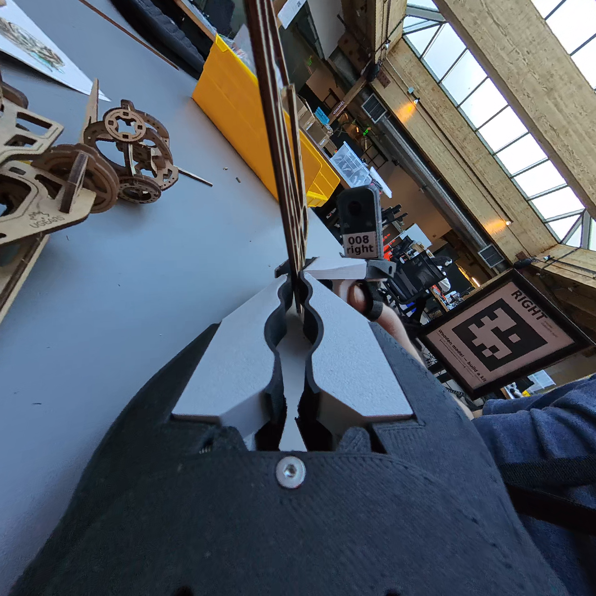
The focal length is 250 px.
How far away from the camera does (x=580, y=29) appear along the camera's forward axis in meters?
3.776

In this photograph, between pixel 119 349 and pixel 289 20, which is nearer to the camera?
pixel 119 349

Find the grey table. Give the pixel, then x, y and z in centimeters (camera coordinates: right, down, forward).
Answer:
[129,290], at (-9.7, -0.4, 14.4)

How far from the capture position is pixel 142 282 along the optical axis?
0.154m

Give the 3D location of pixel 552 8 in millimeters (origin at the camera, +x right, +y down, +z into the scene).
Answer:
(4051, -4604, 3977)

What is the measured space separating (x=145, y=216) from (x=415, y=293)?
3.618 m

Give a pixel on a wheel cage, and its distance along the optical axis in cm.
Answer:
(129, 155), 15.7 cm

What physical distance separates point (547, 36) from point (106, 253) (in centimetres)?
505.8

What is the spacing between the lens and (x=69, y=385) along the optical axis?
101mm

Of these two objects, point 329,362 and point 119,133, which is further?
point 119,133

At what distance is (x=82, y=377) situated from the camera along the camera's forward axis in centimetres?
10.5

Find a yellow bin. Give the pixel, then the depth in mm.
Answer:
(245, 122), 446 mm

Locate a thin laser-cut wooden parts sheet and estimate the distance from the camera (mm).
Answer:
(278, 129), 92 mm

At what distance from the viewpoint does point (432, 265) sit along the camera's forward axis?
316.4 centimetres

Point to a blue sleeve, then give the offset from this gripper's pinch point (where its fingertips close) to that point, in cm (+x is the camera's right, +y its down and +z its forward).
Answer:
[532,435], offset (20.1, 13.2, 6.1)

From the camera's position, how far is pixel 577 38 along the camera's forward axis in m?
3.833

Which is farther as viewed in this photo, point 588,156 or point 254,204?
point 588,156

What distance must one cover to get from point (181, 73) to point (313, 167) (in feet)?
1.202

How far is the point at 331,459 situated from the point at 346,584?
0.017 metres

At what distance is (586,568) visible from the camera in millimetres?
131

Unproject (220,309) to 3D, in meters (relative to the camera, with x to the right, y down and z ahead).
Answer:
(-0.059, 0.009, 0.190)

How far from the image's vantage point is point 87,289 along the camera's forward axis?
12.8 centimetres
